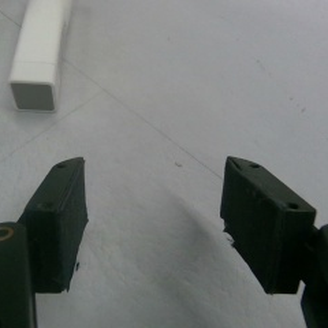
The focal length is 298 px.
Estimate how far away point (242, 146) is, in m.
0.143
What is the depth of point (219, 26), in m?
0.194
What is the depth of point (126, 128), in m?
0.142
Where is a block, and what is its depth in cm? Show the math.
Pixel: (40, 58)
Edge pixels: (15, 49), (58, 57)
Size in the image = √((58 − 15)² + (57 − 49)²) = 44 px
True size ≈ 2.0 cm
Distance from the camera = focal length × true size ÷ size in the image = 298 × 2.0 ÷ 44 = 13.5 cm
